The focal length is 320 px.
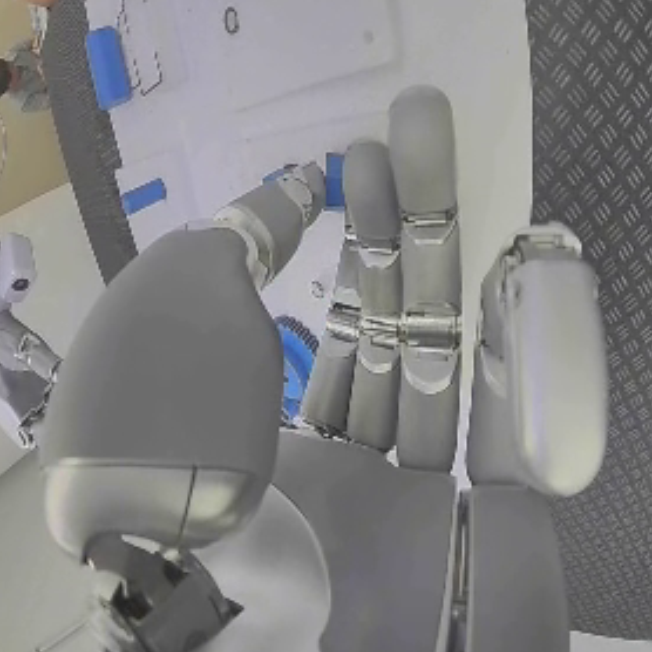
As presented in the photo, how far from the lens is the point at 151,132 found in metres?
0.223

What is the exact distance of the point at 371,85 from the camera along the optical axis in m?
0.115

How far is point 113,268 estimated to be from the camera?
45.4cm

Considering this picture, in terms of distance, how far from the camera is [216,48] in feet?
0.479

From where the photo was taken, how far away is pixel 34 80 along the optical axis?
109.5 centimetres

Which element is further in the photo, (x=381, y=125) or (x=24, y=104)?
(x=24, y=104)

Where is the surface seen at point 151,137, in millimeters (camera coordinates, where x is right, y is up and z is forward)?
(-149, 126, 226)

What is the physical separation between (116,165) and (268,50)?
0.287 meters

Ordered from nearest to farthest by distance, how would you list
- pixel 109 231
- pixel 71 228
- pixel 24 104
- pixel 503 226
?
pixel 503 226 < pixel 109 231 < pixel 71 228 < pixel 24 104

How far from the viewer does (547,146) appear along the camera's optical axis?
0.097 meters

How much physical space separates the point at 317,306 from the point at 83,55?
39.4 cm

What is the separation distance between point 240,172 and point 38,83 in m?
2.073

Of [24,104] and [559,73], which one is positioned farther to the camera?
[24,104]

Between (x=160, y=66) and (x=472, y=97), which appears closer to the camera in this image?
(x=472, y=97)

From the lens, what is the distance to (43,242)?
0.833 m

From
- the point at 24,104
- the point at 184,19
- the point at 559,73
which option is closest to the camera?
the point at 559,73

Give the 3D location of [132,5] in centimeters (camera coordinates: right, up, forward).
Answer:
(-13.3, 17.5, 14.8)

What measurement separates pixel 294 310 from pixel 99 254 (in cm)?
48.6

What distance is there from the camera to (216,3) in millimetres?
131

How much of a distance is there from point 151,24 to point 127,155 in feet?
0.493

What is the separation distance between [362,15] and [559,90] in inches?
3.09

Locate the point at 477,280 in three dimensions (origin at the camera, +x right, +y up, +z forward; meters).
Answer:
(0.065, 0.014, 0.130)

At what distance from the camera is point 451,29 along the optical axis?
91 millimetres
